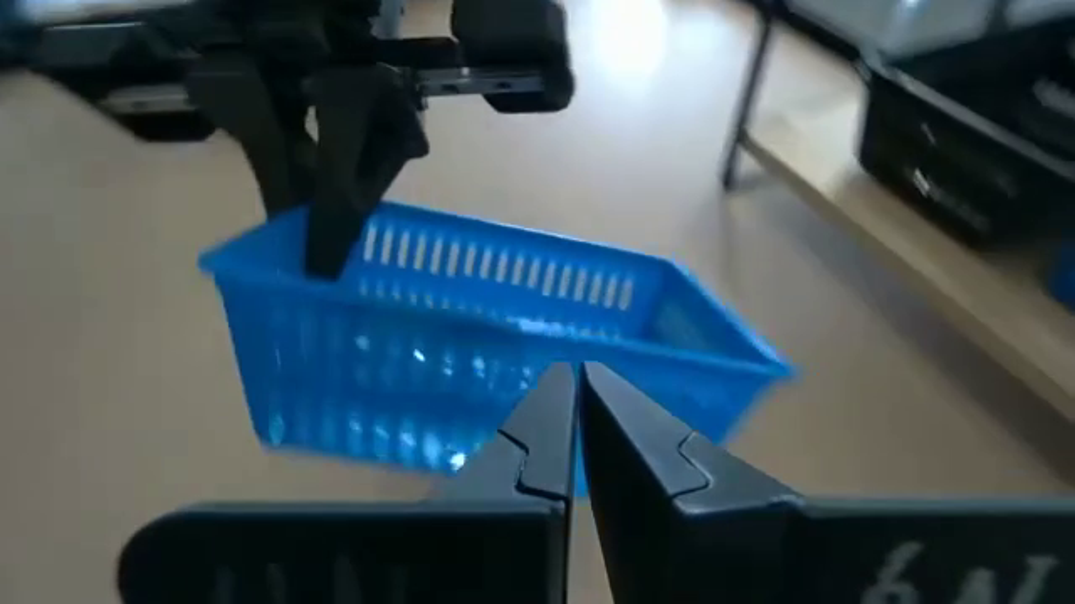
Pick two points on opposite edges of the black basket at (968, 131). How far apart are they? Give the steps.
Physical size ~ 10.9 cm
Edge pixels: (966, 42), (966, 242)
Size in the image = 242 - 42 = 200 px
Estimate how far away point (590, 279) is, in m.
0.23
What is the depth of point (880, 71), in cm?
27.5
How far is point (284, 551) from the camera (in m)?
0.03
